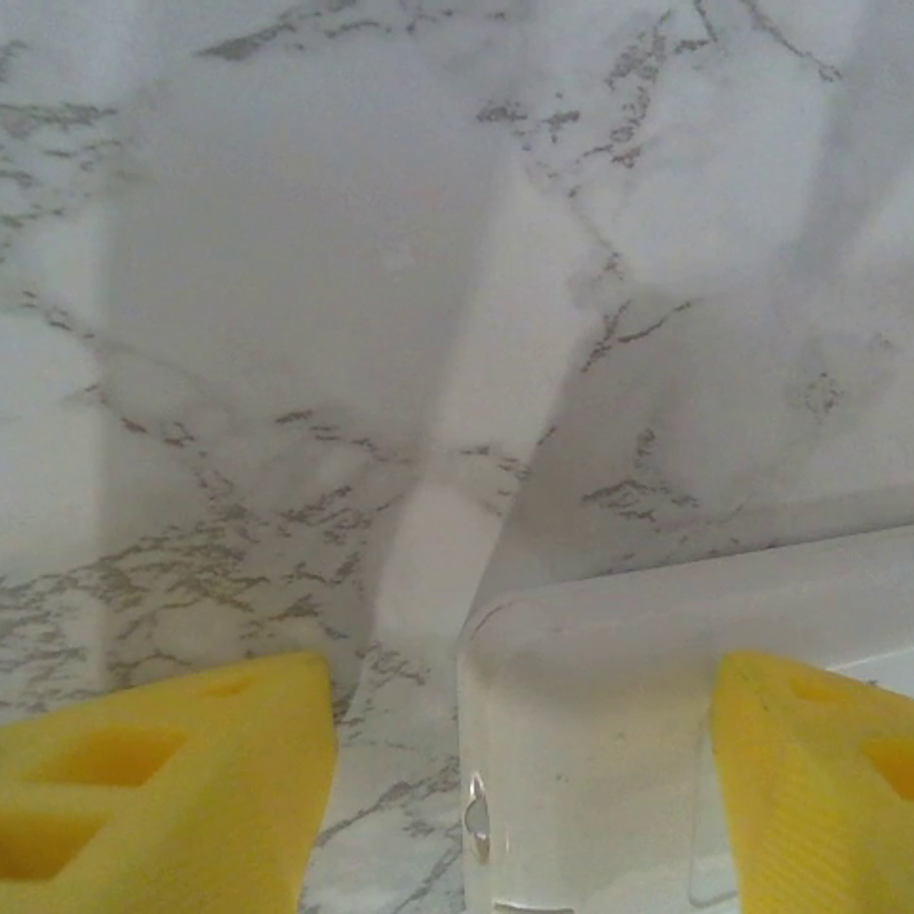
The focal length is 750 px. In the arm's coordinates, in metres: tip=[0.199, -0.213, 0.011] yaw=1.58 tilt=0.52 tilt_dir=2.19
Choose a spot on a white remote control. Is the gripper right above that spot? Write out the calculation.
White remote control: pixel (669, 667)
Going straight down, the gripper lands at: (521, 686)
Error right in the picture ≈ 0.015 m
Error up in the picture ≈ 0.005 m
Picture right, in the arm's axes = (cos(yaw), sin(yaw)) = (cos(1.58), sin(1.58)) = (-0.009, 1.000)
Picture up, in the arm's axes = (-sin(yaw), cos(yaw)) = (-1.000, -0.009)
Move = error right × picture right + error up × picture up = 0.015 × (-0.009, 1.000) + 0.005 × (-1.000, -0.009) = (-0.005, 0.015) m
Goal = tip + move = (0.199, -0.213) + (-0.005, 0.015) = (0.194, -0.198) m
Length of the move = √((-0.005)² + 0.015²) = 0.016 m
Lined up (within 0.02 m)? 0.016 < 0.02, so yes
